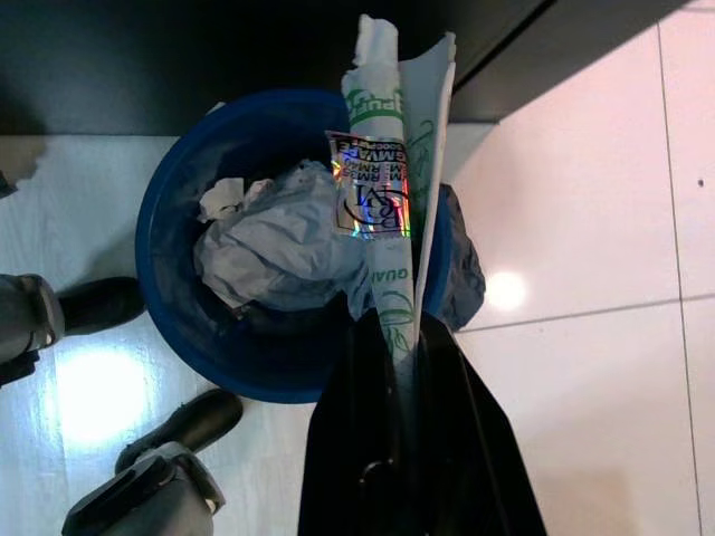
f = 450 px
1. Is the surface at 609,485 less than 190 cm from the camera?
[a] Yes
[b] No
a
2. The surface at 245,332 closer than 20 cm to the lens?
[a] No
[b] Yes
a
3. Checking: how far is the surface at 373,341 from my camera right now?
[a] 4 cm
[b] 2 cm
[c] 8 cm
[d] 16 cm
c
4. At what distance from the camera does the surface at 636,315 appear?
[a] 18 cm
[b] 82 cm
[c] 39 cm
b
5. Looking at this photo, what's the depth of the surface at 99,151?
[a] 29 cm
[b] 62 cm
b
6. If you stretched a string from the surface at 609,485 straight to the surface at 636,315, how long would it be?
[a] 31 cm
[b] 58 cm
a
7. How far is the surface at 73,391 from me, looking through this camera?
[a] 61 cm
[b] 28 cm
a
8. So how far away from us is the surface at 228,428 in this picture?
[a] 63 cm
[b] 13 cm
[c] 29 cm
a
